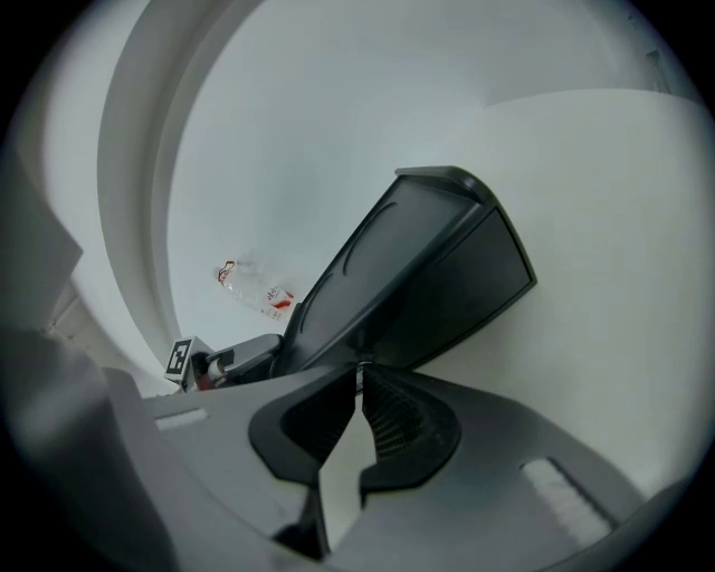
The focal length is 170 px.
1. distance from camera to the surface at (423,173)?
111 millimetres
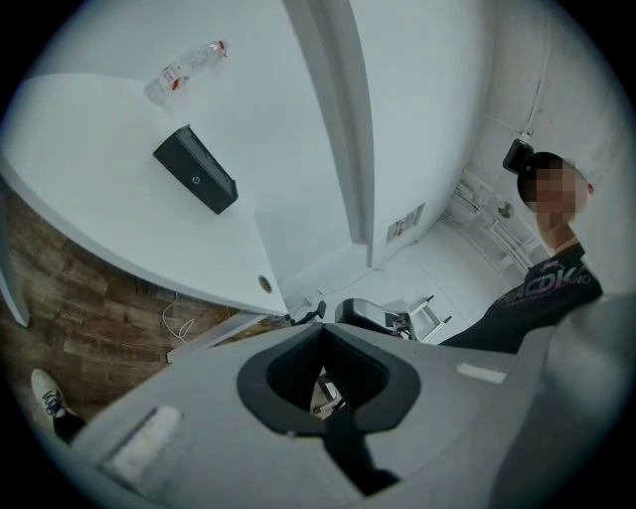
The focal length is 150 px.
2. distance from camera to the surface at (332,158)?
741 millimetres
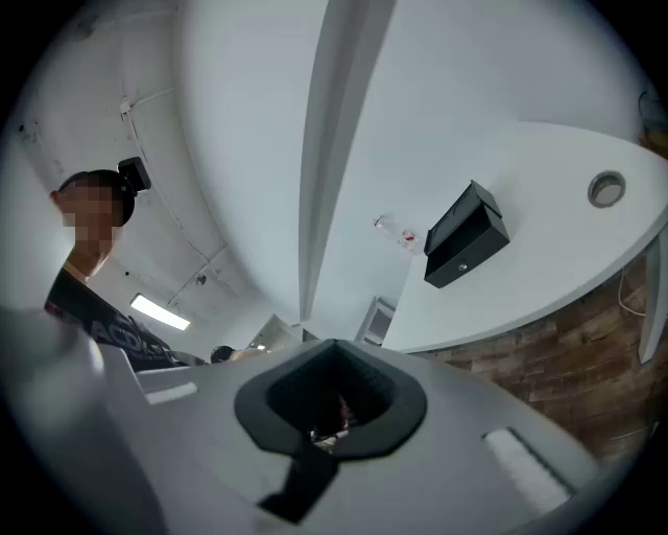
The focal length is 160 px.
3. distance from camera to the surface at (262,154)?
706 millimetres
